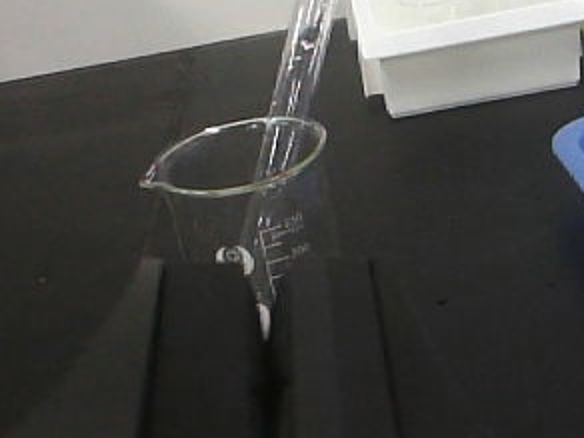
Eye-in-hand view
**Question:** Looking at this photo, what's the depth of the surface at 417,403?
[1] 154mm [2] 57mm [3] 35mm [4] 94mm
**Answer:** [4]

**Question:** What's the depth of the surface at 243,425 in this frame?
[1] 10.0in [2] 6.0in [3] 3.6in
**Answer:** [3]

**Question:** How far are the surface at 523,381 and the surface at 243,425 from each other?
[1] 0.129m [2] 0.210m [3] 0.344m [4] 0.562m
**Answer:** [3]

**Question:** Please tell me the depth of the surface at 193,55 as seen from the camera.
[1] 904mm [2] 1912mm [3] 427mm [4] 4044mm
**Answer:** [1]

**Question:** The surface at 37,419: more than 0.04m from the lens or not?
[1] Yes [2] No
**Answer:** [1]

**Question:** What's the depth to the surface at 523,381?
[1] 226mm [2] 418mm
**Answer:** [2]

